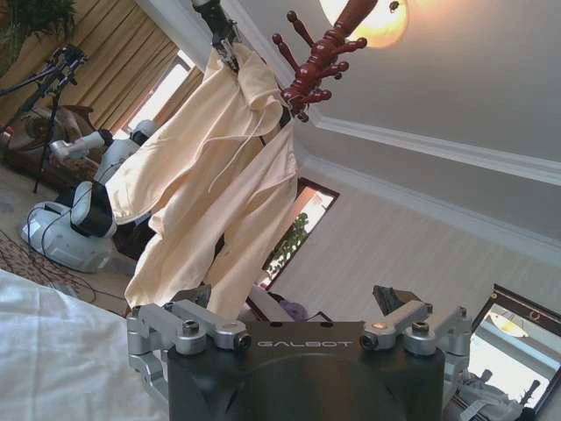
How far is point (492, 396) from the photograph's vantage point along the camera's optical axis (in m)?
2.474

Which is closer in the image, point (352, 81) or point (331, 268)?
point (352, 81)

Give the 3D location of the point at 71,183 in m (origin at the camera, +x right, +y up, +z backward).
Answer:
(-2.136, 0.300, -3.541)

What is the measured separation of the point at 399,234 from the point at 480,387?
6.096ft

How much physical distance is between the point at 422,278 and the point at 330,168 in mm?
2359

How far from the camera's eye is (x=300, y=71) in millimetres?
1051

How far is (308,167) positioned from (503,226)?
3099 millimetres

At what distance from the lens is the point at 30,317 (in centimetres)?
56.9

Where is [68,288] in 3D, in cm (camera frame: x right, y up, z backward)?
(-124.3, -45.7, -203.1)

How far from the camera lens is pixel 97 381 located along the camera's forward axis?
21.66 inches

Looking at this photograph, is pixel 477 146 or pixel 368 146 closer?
pixel 477 146

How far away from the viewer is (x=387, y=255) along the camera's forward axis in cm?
405.7

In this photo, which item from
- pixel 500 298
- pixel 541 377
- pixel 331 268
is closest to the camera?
pixel 541 377

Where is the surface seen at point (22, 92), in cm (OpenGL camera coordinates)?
(-287.2, 135.4, -383.2)

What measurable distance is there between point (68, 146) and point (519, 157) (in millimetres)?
3274

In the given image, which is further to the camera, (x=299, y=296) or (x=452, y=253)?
(x=299, y=296)

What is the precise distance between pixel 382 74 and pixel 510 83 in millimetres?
1000

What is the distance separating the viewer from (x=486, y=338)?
300.4 centimetres

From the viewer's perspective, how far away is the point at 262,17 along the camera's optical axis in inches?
131.17

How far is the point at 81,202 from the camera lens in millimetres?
2242

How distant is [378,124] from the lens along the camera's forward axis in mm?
3636

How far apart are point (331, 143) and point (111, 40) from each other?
3131 millimetres

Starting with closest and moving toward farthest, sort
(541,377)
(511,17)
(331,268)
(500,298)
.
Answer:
(511,17) < (541,377) < (500,298) < (331,268)
